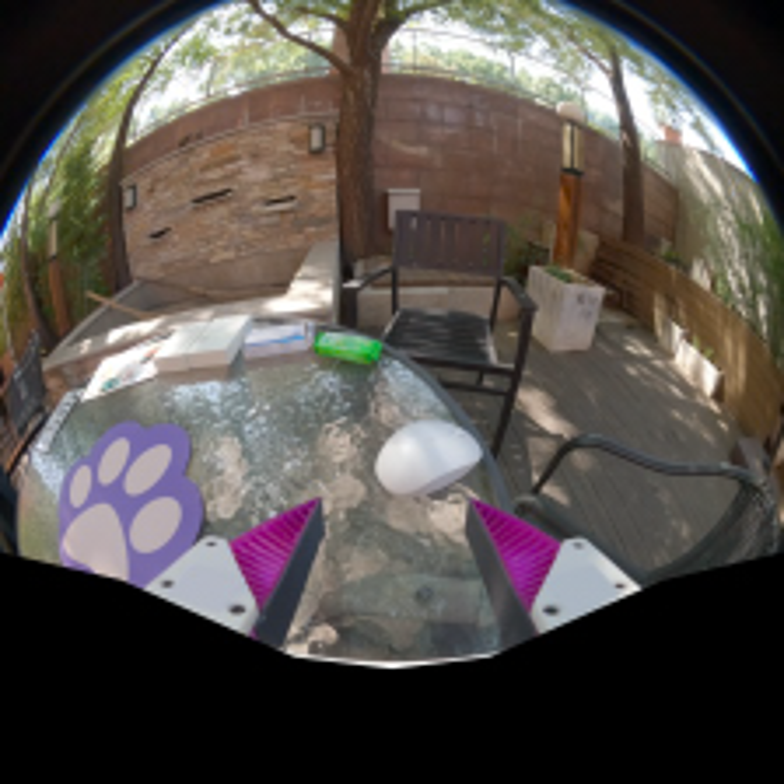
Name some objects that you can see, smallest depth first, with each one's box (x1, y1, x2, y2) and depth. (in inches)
- white computer mouse: [374, 420, 483, 497]; 9.3 in
- white box: [154, 322, 206, 371]; 15.2 in
- green plastic bottle: [315, 332, 382, 364]; 15.9 in
- white box: [186, 315, 252, 368]; 16.0 in
- black metal chair: [343, 210, 536, 455]; 45.8 in
- white planter box: [528, 266, 606, 350]; 70.9 in
- white box: [388, 189, 420, 231]; 102.5 in

